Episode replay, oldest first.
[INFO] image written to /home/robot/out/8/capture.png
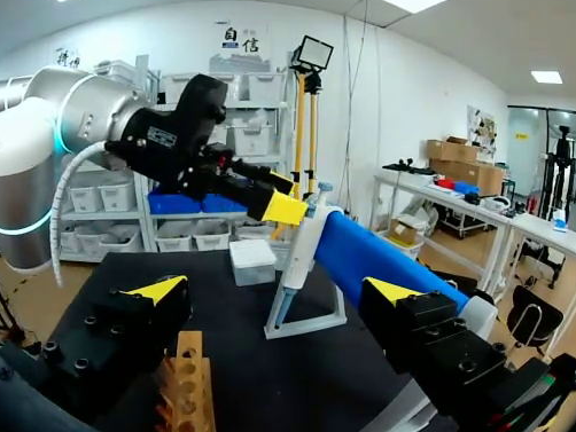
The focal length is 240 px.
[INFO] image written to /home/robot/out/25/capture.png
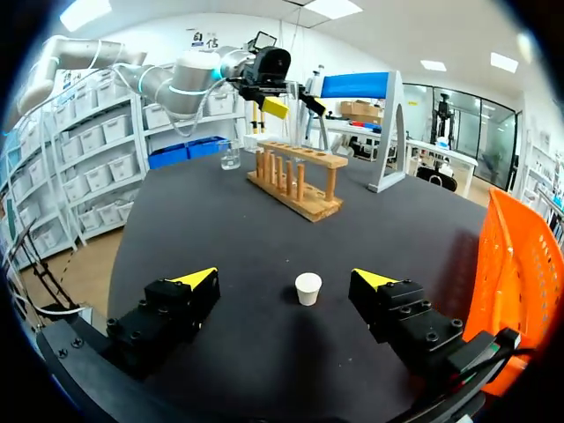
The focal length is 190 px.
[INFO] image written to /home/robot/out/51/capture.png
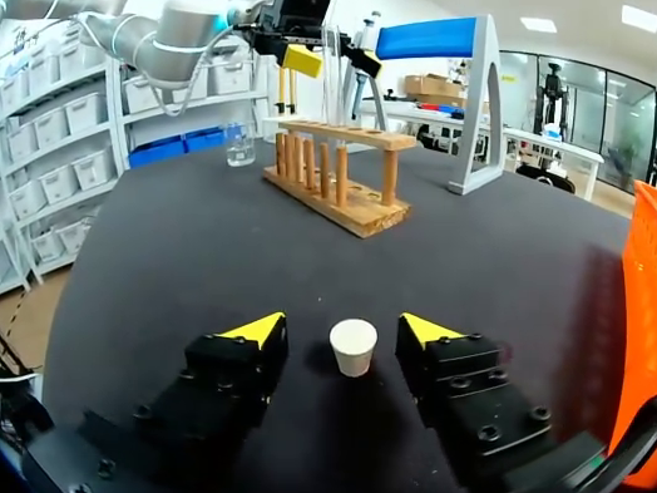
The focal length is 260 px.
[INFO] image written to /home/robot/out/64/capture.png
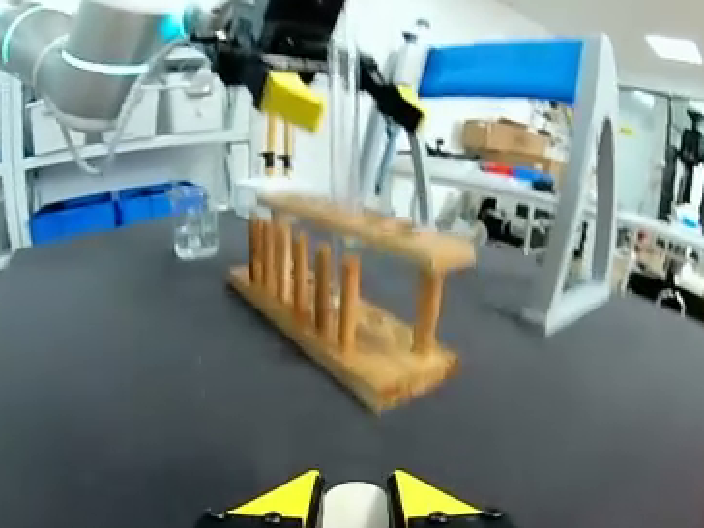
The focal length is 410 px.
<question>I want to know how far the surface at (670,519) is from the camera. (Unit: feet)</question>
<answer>0.4</answer>
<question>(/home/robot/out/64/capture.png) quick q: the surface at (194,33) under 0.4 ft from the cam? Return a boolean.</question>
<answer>false</answer>
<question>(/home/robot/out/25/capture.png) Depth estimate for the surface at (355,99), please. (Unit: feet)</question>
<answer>11.0</answer>
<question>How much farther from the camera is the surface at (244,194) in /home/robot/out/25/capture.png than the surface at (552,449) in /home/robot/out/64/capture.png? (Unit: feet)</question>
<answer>0.6</answer>
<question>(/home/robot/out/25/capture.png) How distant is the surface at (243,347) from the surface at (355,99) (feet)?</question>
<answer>14.2</answer>
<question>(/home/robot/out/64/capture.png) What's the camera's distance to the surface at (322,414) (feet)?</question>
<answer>0.7</answer>
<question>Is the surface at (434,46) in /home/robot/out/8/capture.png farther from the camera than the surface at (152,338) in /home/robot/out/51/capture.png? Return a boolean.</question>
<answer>true</answer>
